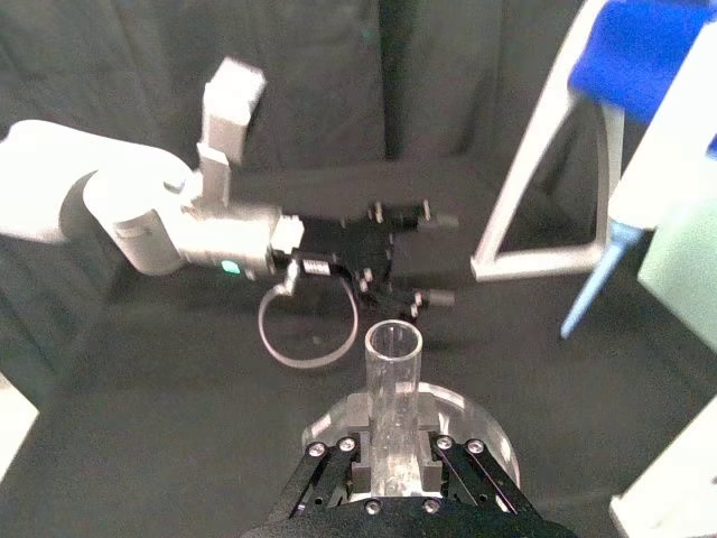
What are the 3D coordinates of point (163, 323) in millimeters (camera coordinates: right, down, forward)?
(-205, 56, 463)

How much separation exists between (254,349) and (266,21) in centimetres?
48.9

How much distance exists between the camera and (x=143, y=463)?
335 millimetres

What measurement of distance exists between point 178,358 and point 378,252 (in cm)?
22.3

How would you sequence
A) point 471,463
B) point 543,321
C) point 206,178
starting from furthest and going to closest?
point 543,321 → point 206,178 → point 471,463

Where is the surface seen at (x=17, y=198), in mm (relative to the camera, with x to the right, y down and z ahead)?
(-280, -58, 359)

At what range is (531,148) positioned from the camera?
1.370 feet

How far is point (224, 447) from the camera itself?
0.343m

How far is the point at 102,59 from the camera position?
66.9cm

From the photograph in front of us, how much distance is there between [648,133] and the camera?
0.253 m

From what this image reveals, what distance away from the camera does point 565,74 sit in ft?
1.251

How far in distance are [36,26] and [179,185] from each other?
1.625 ft

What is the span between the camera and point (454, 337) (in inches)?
16.98

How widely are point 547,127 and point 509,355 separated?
21.5 cm

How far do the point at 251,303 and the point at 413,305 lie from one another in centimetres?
21.5

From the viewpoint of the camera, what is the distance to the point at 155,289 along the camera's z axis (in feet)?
1.676

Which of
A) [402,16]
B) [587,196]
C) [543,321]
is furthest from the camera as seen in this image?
[587,196]

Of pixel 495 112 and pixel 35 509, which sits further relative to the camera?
pixel 495 112

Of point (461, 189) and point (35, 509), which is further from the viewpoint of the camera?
point (461, 189)

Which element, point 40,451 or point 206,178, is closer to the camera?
point 206,178

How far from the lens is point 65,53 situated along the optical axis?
66.3cm

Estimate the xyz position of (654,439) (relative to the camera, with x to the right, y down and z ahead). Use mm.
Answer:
(226, 130, 333)

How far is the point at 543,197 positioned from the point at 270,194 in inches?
16.43
